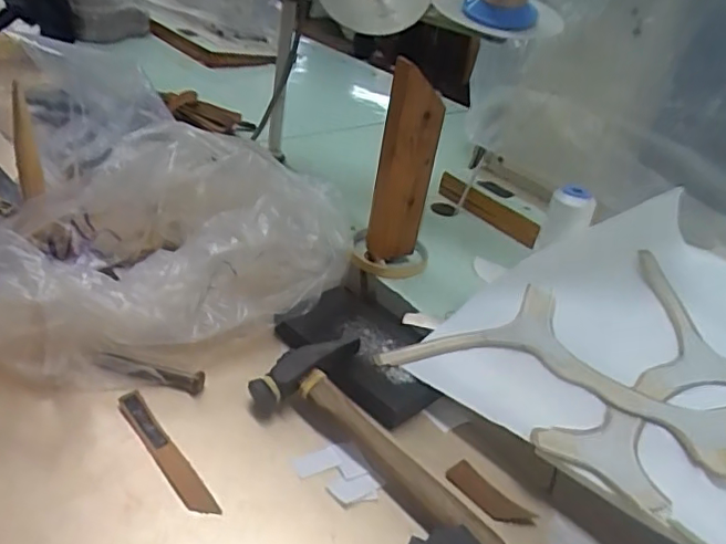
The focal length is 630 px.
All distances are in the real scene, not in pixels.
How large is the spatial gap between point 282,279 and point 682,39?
0.457 metres

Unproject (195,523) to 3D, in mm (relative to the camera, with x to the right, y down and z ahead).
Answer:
(-108, 162, 407)

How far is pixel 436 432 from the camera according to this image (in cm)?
49.8

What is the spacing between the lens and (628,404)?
0.483m

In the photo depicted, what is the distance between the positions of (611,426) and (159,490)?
321 mm

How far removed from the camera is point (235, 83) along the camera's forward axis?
1047mm

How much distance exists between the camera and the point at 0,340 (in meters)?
0.495

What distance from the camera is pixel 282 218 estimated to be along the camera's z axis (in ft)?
1.854

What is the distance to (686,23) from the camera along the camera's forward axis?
0.627 meters

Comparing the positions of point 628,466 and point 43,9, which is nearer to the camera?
point 628,466

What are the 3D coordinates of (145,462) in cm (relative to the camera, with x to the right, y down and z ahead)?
(-15.1, 13.3, 44.0)

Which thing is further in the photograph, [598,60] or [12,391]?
[598,60]

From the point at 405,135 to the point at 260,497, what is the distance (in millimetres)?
323

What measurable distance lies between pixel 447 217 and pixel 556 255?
0.186 metres

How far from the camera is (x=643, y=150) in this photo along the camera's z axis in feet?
2.186

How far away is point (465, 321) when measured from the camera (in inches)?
22.03

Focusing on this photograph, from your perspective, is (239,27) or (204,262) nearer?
(204,262)

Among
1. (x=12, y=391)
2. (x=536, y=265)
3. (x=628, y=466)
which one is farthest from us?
(x=536, y=265)

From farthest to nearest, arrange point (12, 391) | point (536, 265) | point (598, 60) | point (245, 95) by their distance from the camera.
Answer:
point (245, 95)
point (598, 60)
point (536, 265)
point (12, 391)

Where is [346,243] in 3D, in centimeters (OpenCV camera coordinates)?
(-1.5, -2.7, 61.2)

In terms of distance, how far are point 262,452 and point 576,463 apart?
0.222m

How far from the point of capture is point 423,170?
585mm

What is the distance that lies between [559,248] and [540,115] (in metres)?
0.186
